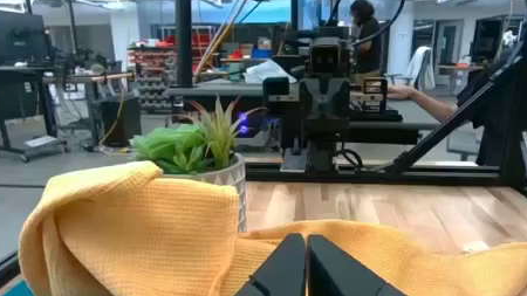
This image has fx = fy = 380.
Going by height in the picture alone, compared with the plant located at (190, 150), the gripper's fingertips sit lower.
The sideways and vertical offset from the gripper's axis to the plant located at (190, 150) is 10.7 centimetres to the left and 6.2 centimetres down.
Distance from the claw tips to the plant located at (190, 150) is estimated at 36.7 centimetres.
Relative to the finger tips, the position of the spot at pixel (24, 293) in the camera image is lower.
